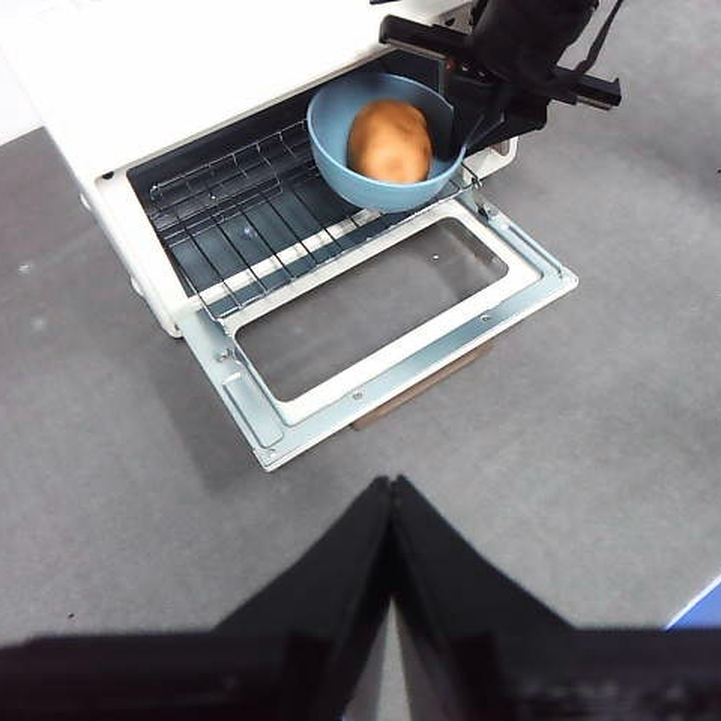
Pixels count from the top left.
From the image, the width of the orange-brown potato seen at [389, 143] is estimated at 6.1 centimetres.
